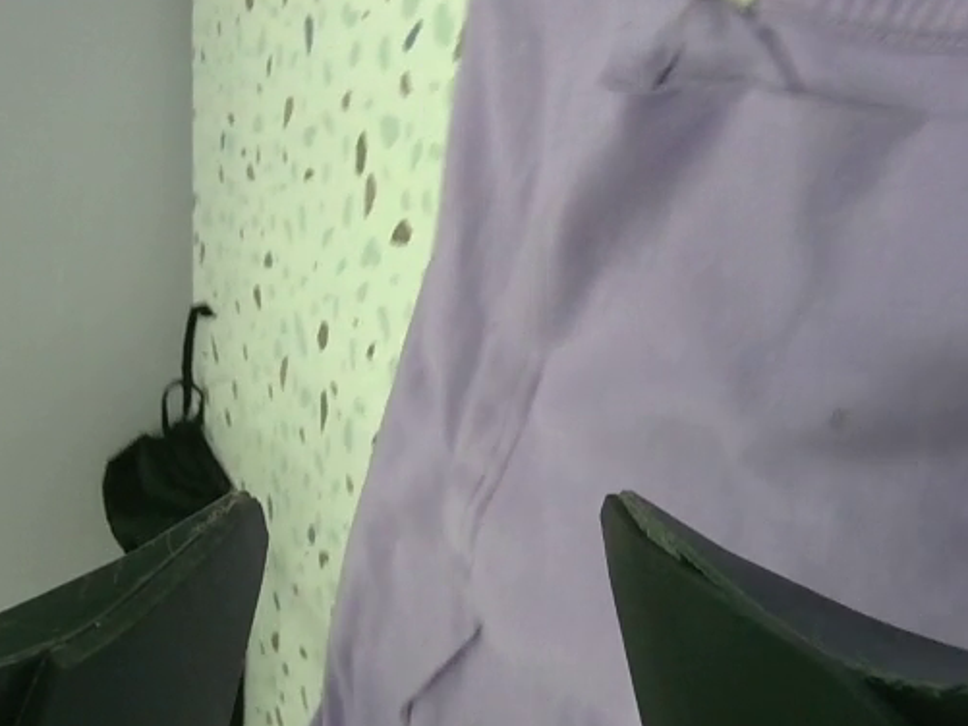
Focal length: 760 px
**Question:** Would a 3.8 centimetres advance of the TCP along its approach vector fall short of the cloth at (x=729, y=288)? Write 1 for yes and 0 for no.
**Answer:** 1

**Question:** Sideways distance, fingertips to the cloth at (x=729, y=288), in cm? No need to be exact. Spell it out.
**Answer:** right: seven centimetres

